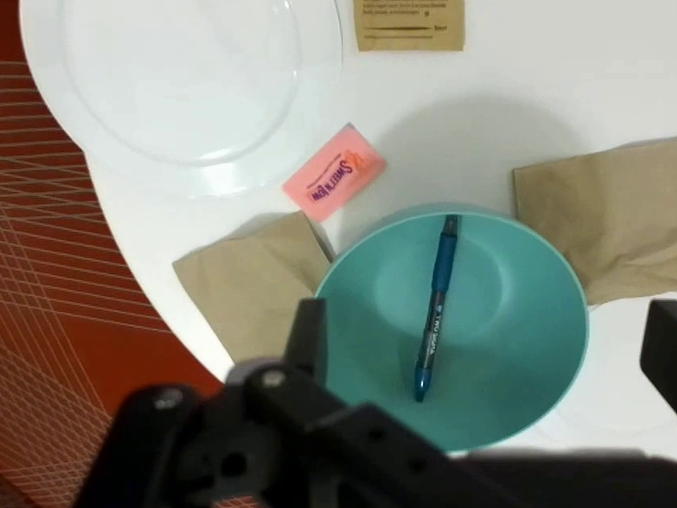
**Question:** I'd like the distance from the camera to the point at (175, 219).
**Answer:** Maybe 0.39 m.

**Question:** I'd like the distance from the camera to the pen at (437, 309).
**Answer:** Maybe 0.39 m.

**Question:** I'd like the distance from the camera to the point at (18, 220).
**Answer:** Maybe 0.69 m.

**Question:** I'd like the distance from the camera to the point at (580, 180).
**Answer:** Maybe 0.37 m.

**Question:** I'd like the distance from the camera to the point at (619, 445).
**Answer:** Maybe 0.46 m.

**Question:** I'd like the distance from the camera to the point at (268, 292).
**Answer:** Maybe 0.41 m.

